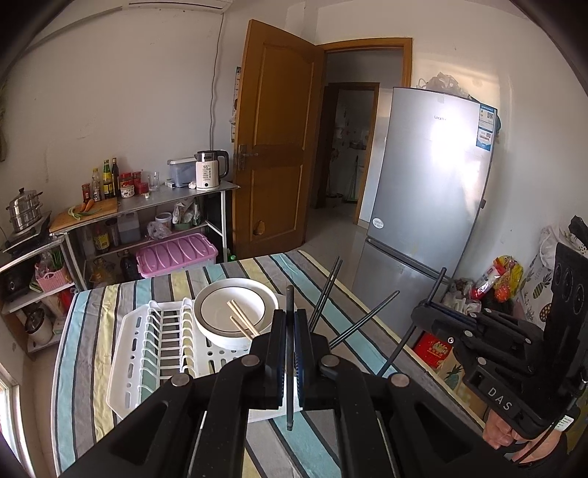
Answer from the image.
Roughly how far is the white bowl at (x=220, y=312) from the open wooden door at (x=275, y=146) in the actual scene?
about 1.470 meters
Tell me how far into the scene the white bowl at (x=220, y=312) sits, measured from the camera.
about 0.403 meters
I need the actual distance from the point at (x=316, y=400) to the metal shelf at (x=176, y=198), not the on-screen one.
about 1.315 meters
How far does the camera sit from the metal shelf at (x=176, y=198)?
about 1.136 meters
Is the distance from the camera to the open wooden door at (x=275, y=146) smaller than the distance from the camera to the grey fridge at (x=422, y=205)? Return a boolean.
false
